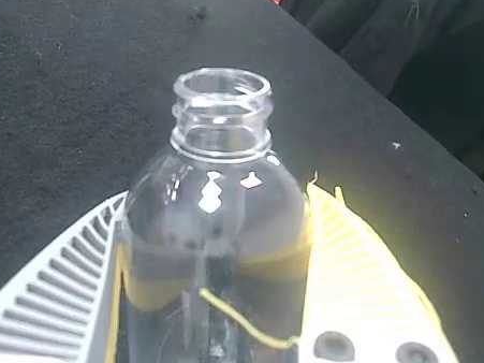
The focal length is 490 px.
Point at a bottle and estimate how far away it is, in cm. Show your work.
Position in the image: (215, 222)
Edge pixels: (122, 228), (305, 228)
Size in the image = 305 - 122 = 183 px
True size ≈ 4.0 cm
Depth = focal length × true size / size in the image = 490 × 4.0 / 183 = 10.7 cm
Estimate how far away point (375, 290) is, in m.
0.090
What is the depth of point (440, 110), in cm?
61.5
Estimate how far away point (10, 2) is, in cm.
33.0
